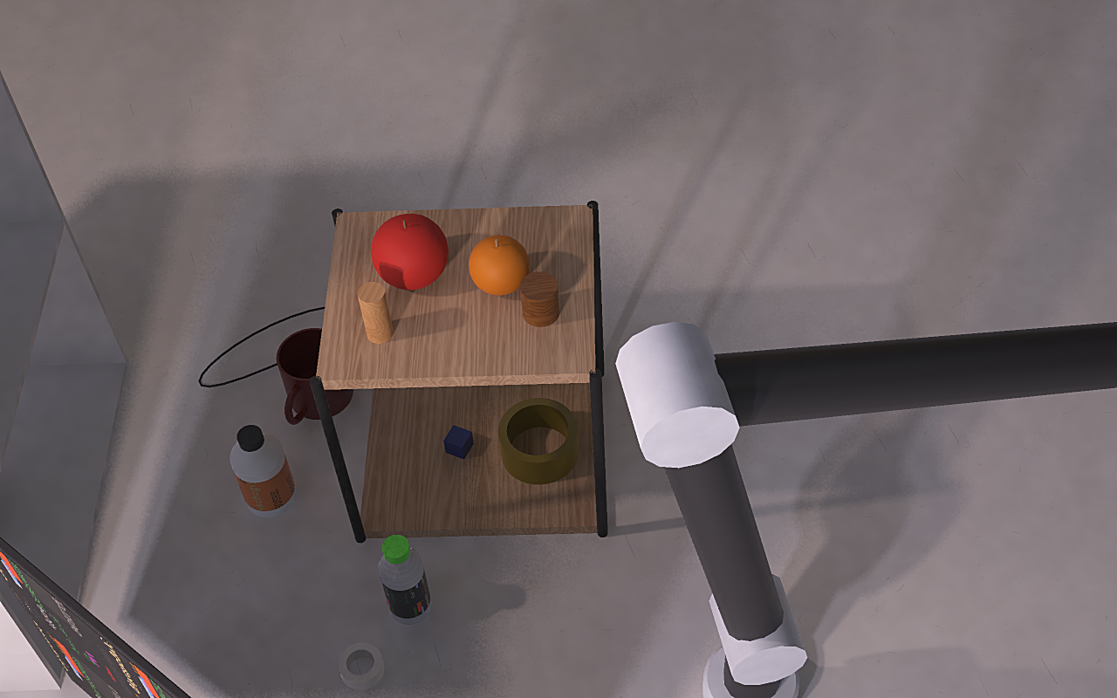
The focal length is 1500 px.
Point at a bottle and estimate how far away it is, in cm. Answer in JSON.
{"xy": [263, 472], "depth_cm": 177.5}
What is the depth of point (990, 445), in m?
1.86
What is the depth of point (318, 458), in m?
1.90
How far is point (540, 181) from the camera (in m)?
2.19
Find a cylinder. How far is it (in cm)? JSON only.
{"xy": [375, 312], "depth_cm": 156.0}
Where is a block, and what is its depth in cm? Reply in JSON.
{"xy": [458, 441], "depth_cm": 185.1}
